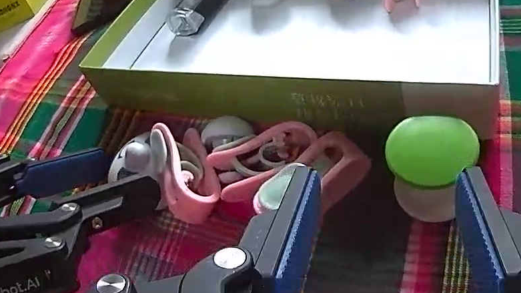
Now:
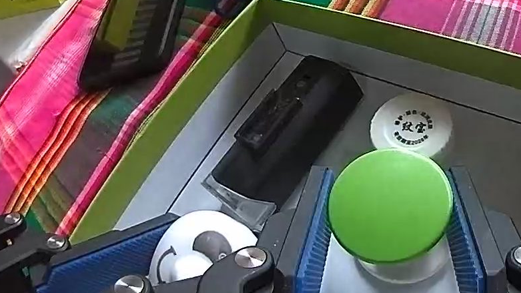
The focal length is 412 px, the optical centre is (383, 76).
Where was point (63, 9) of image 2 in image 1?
[37, 16]
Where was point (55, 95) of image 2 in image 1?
[49, 49]
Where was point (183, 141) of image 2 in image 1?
[154, 10]
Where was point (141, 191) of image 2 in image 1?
[132, 32]
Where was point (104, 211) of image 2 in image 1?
[114, 36]
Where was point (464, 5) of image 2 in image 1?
out of view
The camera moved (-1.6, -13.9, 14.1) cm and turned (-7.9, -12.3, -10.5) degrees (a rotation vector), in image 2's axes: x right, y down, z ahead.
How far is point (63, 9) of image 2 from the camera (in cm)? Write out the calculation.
Match in image 1: (37, 16)
Lens distortion: too large to triangulate
Depth by eye: about 30.2 cm
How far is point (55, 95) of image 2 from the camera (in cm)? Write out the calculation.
Match in image 1: (49, 49)
Lens distortion: too large to triangulate
Depth by eye: about 21.7 cm
